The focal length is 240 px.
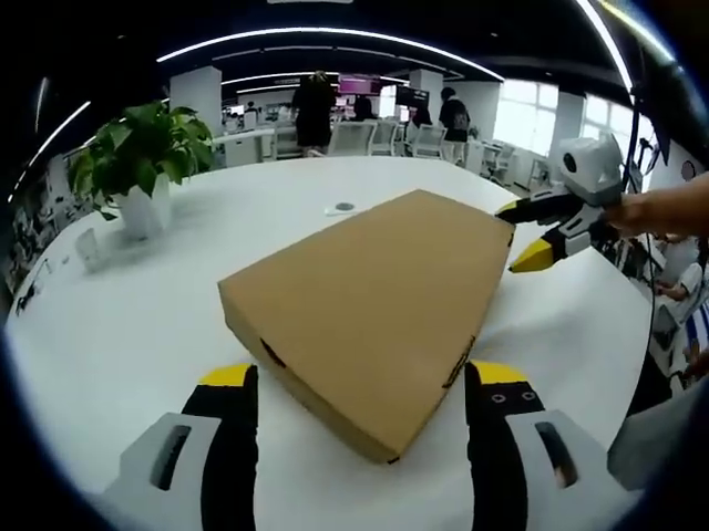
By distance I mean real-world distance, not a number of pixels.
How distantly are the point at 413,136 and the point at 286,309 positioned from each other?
3.402m

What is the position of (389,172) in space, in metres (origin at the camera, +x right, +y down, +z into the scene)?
(0.092, -0.313, 0.756)

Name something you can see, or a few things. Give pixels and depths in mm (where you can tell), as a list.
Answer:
- box (370, 300): 133 mm
- potted plant (137, 160)
- white counter (133, 321)

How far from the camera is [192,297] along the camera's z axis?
24.6cm

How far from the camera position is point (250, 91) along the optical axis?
176.55 inches

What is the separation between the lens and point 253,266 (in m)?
0.147

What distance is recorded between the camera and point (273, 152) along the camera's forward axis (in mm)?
2663

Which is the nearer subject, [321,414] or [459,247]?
[321,414]

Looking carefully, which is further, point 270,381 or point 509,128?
point 509,128

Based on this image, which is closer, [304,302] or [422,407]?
[422,407]

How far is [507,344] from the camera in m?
0.215

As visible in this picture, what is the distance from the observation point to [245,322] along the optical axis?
0.116 meters

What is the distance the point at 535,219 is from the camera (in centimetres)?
23.3

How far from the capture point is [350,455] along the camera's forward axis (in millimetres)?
131

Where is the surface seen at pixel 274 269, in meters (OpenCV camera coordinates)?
(-0.058, 0.004, 0.146)

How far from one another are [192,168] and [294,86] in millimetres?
6595

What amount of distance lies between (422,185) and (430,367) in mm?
639

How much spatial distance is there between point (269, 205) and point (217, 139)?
3.116 meters
